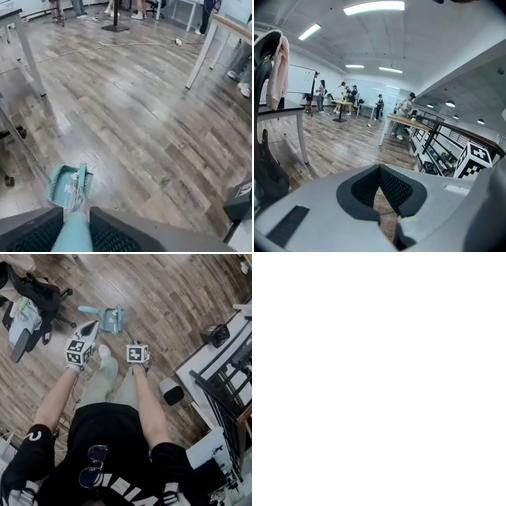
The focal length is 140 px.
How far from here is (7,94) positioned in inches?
42.72

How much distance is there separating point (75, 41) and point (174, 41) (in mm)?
1767

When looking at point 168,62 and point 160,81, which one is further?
point 168,62

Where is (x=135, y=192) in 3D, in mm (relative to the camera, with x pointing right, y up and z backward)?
(76, -396, -786)

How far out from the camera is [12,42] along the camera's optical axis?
1982mm

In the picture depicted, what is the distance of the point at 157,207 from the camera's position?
0.760 metres

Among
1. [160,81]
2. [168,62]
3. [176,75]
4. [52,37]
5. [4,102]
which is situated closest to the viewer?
[4,102]

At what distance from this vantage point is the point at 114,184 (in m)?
0.788

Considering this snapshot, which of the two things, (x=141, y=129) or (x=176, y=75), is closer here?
(x=141, y=129)

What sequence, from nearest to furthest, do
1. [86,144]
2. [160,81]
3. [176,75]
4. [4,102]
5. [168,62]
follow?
[86,144] → [4,102] → [160,81] → [176,75] → [168,62]

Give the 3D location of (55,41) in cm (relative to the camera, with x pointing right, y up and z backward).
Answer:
(-107.5, 146.7, -192.3)

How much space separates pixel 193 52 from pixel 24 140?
107.29 inches

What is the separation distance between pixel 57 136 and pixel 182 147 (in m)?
0.938

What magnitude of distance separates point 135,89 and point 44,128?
0.906m

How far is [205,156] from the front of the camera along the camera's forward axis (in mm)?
1038

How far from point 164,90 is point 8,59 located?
90.74 inches

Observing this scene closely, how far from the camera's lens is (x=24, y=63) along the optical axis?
1468 mm

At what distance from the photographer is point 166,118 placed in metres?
1.193

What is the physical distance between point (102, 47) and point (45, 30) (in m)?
1.760

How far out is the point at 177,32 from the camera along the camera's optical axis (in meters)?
2.900

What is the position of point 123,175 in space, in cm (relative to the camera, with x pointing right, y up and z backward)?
(-0.7, -30.8, -83.4)

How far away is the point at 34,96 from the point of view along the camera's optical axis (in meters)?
1.106

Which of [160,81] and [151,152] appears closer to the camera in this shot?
[151,152]
